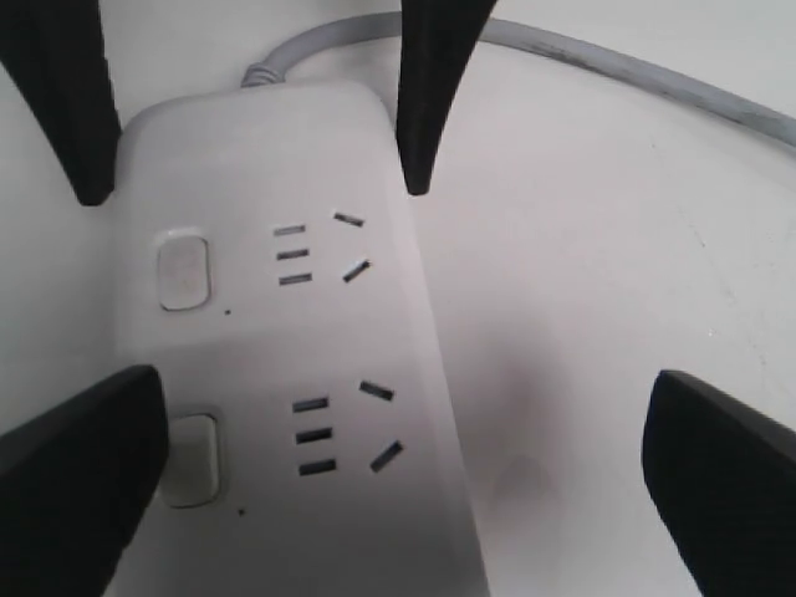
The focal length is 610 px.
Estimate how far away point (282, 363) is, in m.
0.12
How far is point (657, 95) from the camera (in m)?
0.19
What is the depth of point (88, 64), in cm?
13.8
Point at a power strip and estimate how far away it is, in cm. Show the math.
Position in the image: (271, 297)
Edges: (117, 341), (435, 339)
Size in pixels = sqrt((435 - 117)^2 + (341 - 339)^2) = 318 px
Real size: about 6.6 cm
Distance from the camera = focal length * real size / size in pixels = 610 * 6.6 / 318 = 12.7 cm
